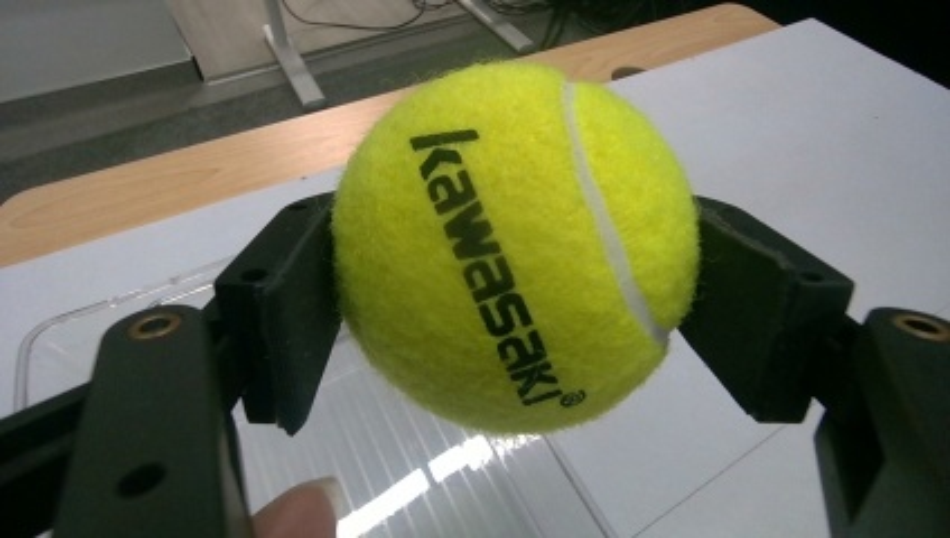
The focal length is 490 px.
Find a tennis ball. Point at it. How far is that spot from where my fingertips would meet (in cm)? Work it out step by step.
Where the fingertips would meet: pixel (496, 248), depth ≈ 10.8 cm
Tennis ball: pixel (516, 207), depth ≈ 7.5 cm
Ahead = object depth - fingertip depth = 7.5 - 10.8 = -3.3 cm
Right of the fingertips ≈ 0.2 cm
Down from the fingertips ≈ -0.5 cm
Straight-line distance = √(ahead² + right² + down²) = √((-3.3)² + 0.2² + (-0.5)²) = 3.3 cm
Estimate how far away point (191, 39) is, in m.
1.850
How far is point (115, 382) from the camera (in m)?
0.063
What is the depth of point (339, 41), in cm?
191.7
